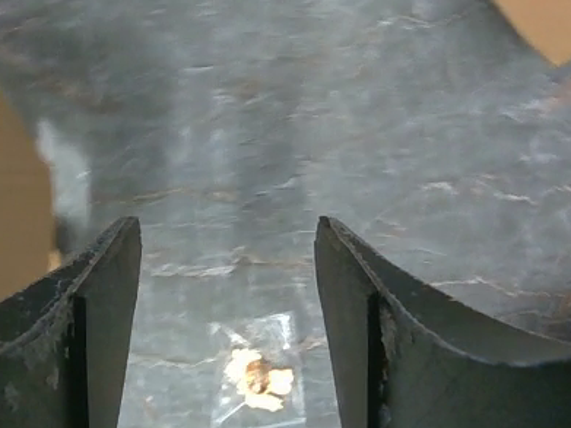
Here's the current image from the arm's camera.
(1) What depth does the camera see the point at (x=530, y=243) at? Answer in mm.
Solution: Close to 247 mm.
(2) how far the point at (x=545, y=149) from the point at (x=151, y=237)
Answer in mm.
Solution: ~163 mm
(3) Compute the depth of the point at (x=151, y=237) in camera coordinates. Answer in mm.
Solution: Close to 227 mm.
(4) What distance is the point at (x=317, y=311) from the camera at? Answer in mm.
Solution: 243 mm or so.
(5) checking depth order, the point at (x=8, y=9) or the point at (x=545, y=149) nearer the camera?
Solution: The point at (x=8, y=9) is closest.
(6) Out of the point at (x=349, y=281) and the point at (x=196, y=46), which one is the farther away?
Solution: The point at (x=196, y=46) is the more distant one.
